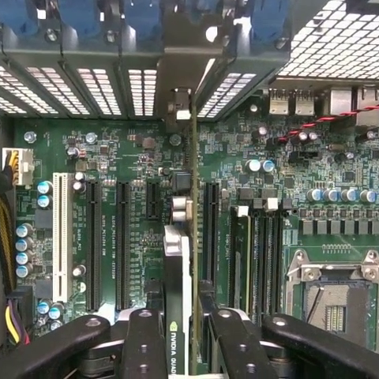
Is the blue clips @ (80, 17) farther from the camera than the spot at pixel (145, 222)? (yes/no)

No.

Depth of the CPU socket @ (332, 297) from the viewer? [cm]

Estimated at 23.6cm.

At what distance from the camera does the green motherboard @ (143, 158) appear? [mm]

That's 218mm.

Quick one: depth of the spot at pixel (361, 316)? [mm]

It's roughly 240mm from the lens.

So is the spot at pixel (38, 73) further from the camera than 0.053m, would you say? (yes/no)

Yes.

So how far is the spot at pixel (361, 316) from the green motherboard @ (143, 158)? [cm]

About 20.1cm, straight-line.

